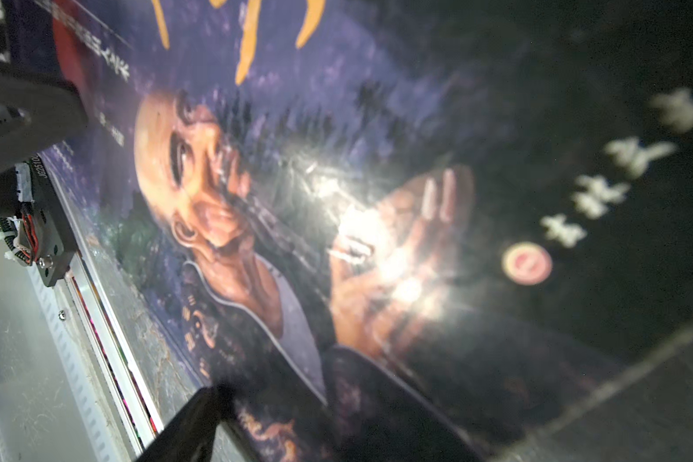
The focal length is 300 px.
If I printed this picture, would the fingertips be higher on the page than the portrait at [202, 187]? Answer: no
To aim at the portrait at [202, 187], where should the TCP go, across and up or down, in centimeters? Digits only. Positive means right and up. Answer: (-2.8, 6.2)
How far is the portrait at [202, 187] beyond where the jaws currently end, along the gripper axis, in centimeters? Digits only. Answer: 1.6
